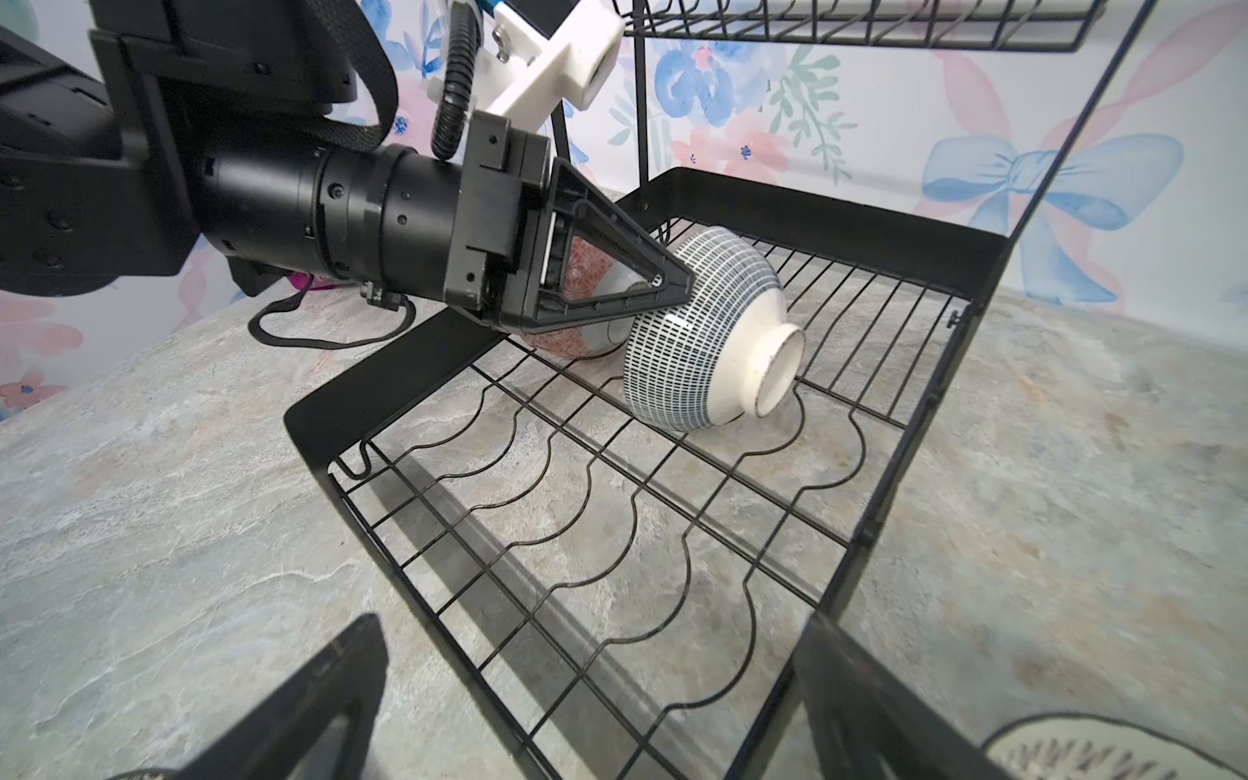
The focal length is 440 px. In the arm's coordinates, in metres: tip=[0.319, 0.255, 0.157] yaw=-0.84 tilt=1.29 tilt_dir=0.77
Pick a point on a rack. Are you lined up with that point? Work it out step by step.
Rack: pixel (617, 561)
Going straight down, the gripper lands at: (633, 770)
Gap right in the image ≈ -0.005 m
Gap up in the image ≈ 0.086 m
Image right, in the arm's axes = (cos(yaw), sin(yaw)) = (cos(-0.84), sin(-0.84)) = (0.667, -0.745)
Image up, in the arm's axes = (-sin(yaw), cos(yaw)) = (0.745, 0.667)
Move = gap right * image right + gap up * image up = -0.005 * (0.667, -0.745) + 0.086 * (0.745, 0.667) = (0.061, 0.061) m
Target = tip + move = (0.319, 0.255) + (0.061, 0.061) = (0.380, 0.316) m
Distance to move = sqrt(0.061^2 + 0.061^2) = 0.086 m
Lined up (within 0.02 m)? 0.086 >= 0.02, so no
